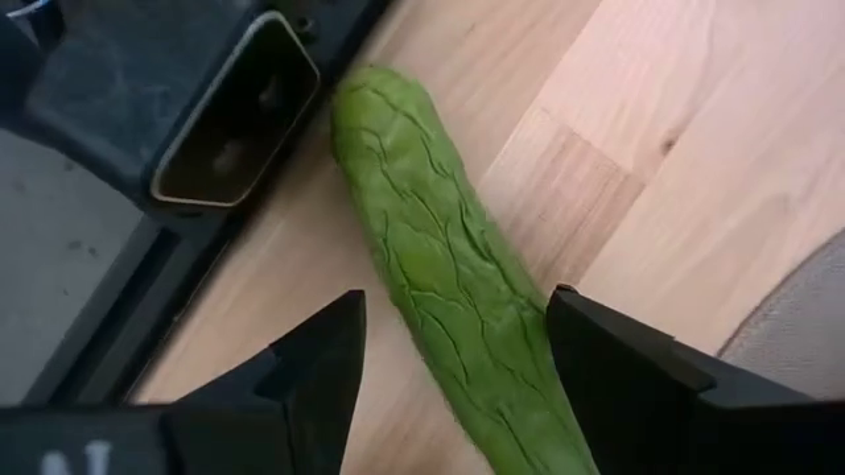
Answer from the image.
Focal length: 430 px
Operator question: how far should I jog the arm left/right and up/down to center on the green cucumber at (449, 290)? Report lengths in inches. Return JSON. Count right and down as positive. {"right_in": -0.2, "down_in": -0.3}
